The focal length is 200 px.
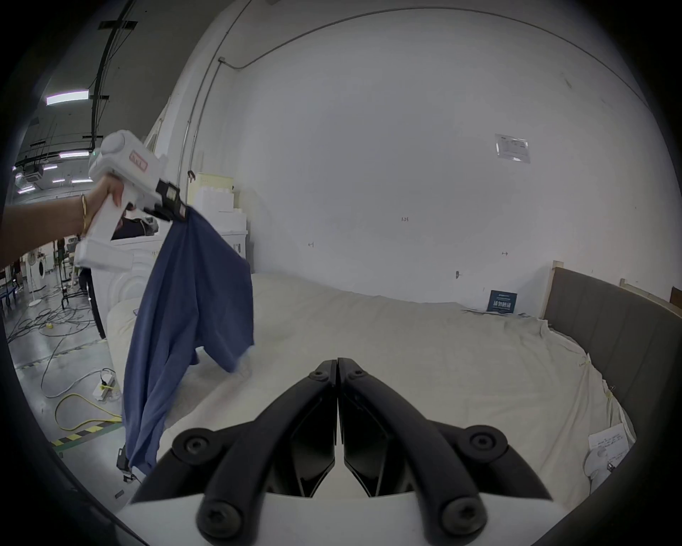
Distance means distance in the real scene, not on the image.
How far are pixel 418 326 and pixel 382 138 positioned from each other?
1.115 m

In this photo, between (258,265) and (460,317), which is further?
(258,265)

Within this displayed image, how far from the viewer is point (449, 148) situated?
3.003 feet

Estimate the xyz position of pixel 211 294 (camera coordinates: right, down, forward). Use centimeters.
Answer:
(-27.0, 4.4, 36.5)

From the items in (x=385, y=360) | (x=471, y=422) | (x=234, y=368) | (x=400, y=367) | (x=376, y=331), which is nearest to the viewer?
(x=471, y=422)

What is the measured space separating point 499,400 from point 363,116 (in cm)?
158.4

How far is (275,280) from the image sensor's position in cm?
133.2

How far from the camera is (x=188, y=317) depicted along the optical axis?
330 mm

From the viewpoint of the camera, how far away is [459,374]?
448mm

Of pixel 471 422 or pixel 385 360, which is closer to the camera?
pixel 471 422

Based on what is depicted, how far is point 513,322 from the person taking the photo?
725 mm

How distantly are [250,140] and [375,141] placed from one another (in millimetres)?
1285

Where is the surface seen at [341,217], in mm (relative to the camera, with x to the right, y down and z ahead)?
(3, -371, 1291)

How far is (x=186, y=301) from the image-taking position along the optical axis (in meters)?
0.325

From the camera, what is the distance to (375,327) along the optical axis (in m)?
0.749

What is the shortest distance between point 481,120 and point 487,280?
3.177ft

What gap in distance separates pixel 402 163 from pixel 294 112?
105.9 cm

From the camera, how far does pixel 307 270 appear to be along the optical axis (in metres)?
1.471

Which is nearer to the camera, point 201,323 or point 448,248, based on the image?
point 201,323

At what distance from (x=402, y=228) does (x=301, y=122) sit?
46.46 inches

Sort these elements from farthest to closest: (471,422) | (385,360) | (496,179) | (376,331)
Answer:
(496,179)
(376,331)
(385,360)
(471,422)

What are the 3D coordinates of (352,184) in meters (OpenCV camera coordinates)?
(0.069, -0.573, 1.222)

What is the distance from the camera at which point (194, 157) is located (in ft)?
5.164
